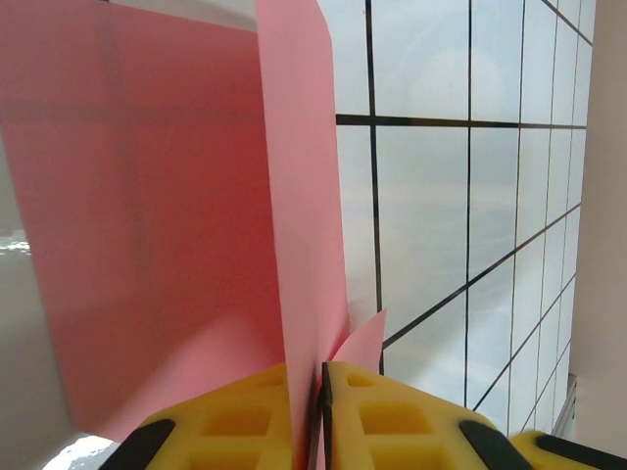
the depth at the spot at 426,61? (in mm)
183 millimeters.
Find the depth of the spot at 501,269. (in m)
Roughly 0.295 meters from the viewpoint.
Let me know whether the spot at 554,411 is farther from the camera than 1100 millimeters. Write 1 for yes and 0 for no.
0
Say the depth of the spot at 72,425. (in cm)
8.5 centimeters.
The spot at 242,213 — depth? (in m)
Close to 0.114 meters.
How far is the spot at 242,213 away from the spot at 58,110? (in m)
0.051 meters or so.
